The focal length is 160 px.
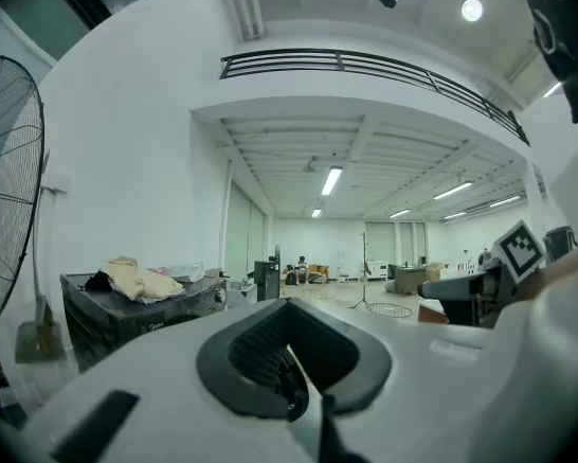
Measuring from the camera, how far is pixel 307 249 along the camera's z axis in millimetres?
5983

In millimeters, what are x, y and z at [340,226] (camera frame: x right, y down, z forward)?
(1970, -193, 5991)

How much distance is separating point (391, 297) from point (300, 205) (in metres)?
3.936

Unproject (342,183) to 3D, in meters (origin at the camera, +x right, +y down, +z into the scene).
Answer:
(1.296, -1.142, 3.664)

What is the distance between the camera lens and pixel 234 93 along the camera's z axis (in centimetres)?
123.2

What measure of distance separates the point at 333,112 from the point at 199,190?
6.073ft

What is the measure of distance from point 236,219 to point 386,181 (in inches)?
140.86

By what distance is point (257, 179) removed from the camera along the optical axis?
3.558m

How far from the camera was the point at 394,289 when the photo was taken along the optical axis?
4.191 m

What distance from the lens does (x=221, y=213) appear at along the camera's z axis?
88.62 inches

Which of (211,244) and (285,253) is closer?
(211,244)

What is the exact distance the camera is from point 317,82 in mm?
1183

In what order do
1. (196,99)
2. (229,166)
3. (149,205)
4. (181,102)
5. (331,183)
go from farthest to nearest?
1. (331,183)
2. (229,166)
3. (196,99)
4. (181,102)
5. (149,205)

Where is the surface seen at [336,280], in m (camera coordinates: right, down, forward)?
(1.803, 1.875, 5.918)

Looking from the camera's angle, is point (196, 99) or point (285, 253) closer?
point (196, 99)

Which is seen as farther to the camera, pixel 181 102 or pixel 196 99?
pixel 196 99

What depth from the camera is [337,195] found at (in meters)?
4.451

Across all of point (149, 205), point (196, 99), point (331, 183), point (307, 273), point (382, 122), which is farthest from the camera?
point (307, 273)

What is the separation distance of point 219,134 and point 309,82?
129.2 centimetres

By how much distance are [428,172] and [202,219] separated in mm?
4236

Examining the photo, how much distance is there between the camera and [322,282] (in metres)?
5.638

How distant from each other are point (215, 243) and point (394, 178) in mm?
3871

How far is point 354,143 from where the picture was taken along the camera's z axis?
82.48 inches
